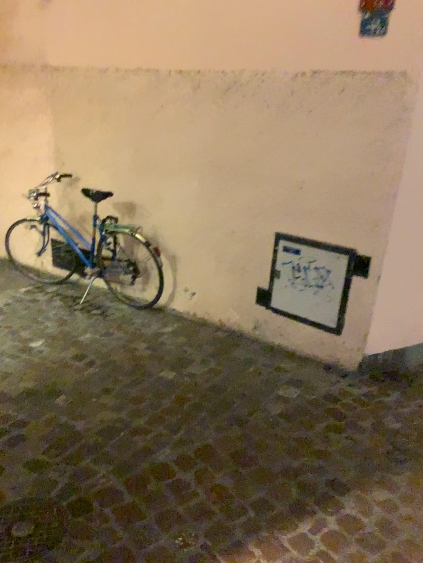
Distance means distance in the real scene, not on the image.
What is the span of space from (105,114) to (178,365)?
2.18m

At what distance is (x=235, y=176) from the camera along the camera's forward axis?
310 cm

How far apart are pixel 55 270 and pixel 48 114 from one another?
4.79ft

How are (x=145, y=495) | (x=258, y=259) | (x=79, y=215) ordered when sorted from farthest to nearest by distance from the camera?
(x=79, y=215)
(x=258, y=259)
(x=145, y=495)

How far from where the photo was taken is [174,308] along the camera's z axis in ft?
12.1

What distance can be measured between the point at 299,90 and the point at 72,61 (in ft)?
7.09

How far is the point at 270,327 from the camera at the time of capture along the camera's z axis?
3.15m

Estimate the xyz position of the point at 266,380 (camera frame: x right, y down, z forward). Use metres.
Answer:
(0.32, 0.60, 2.66)

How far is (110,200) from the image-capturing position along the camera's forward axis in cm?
391

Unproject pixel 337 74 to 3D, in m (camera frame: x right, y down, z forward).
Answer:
(0.69, -1.09, 2.55)

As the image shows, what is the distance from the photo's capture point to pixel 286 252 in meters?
2.97

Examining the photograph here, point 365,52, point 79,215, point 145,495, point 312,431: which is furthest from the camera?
point 79,215

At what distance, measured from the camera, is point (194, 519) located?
65.4 inches

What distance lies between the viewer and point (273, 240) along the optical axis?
3018mm

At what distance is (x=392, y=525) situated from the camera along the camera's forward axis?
171cm

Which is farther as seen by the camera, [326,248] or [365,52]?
[326,248]

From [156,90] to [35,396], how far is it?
2253 millimetres

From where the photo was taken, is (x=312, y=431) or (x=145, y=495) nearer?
(x=145, y=495)

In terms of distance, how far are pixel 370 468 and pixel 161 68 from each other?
9.34ft

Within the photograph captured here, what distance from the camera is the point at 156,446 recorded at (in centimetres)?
203

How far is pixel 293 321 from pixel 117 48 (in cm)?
242

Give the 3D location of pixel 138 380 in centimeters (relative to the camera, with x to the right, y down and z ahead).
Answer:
(-40, 59, 261)
